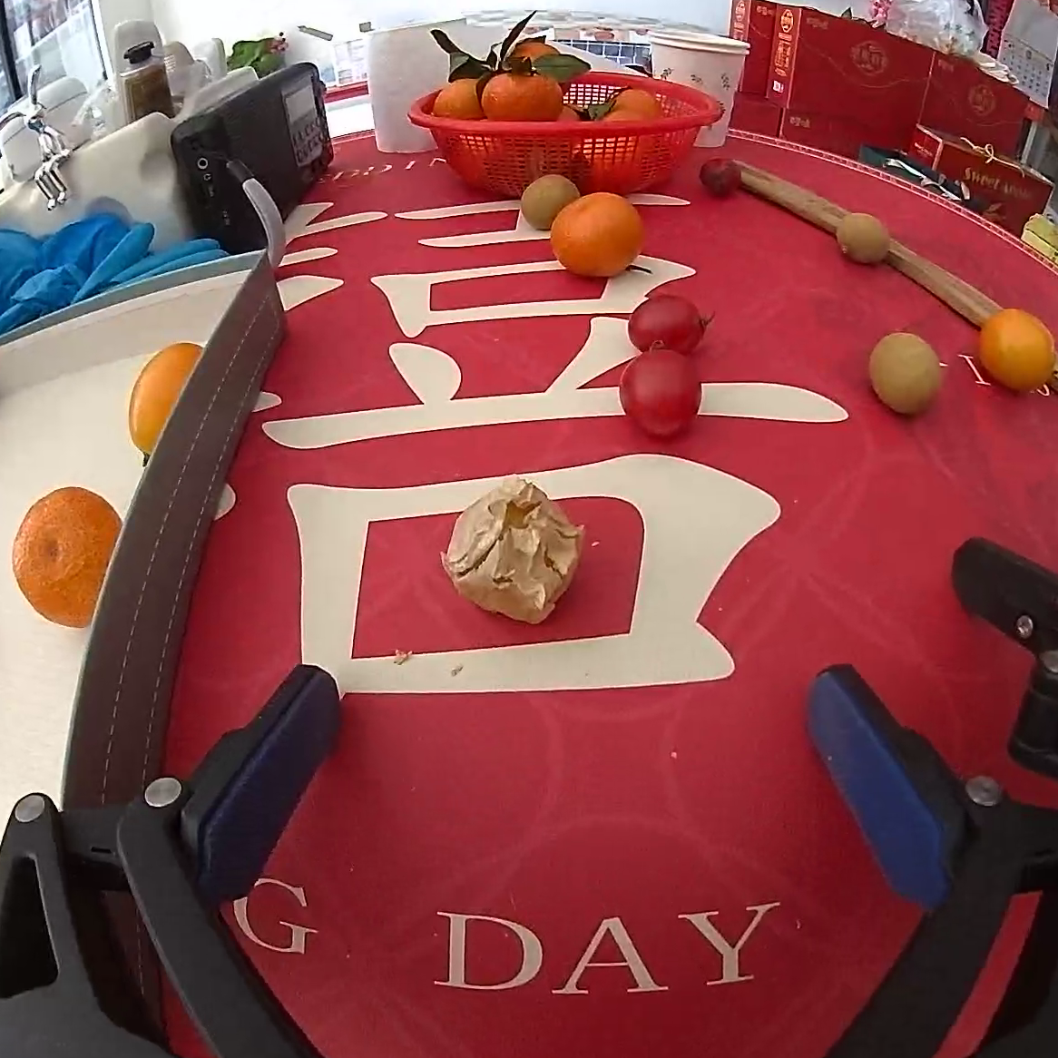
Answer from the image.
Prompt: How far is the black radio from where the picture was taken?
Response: 20.9 cm.

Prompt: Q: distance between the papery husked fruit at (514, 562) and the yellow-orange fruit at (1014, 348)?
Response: 20.5 cm.

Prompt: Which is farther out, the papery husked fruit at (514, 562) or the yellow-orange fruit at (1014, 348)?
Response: The yellow-orange fruit.

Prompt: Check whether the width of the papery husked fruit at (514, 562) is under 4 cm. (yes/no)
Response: Yes.

